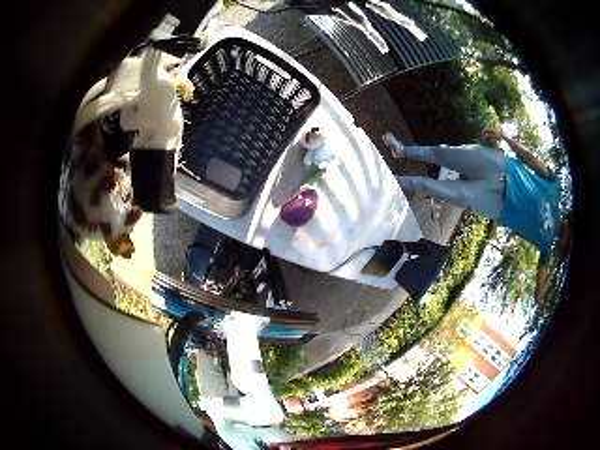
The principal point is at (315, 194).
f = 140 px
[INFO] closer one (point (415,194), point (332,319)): point (415,194)
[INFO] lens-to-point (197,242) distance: 55.0 centimeters
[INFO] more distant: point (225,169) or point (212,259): point (212,259)
